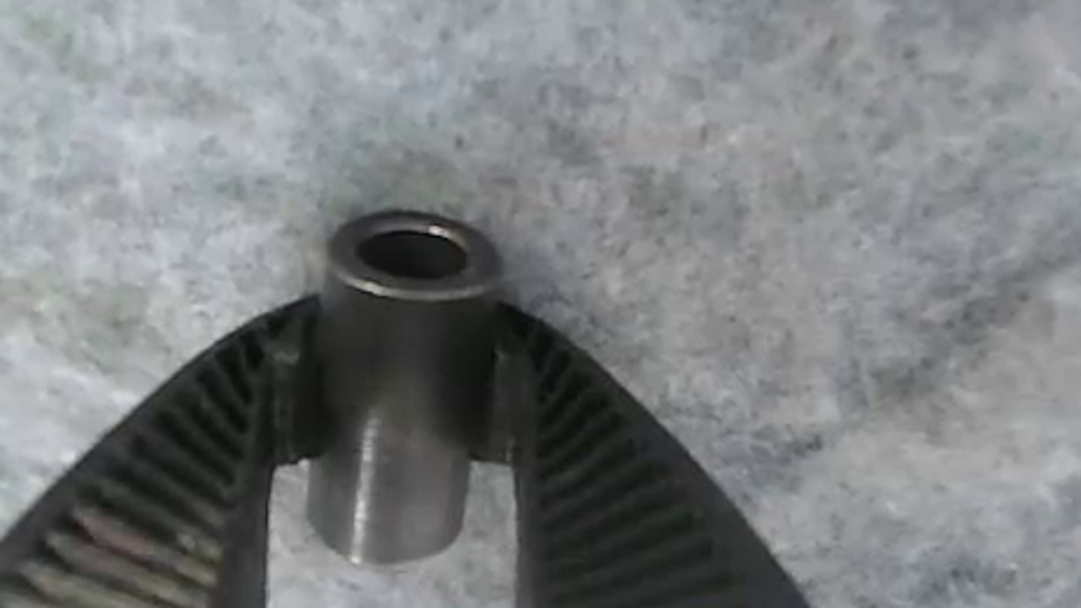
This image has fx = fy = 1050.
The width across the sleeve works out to 0.02 meters.
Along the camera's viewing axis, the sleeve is 0.11 meters out.
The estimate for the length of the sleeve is 0.04 meters.
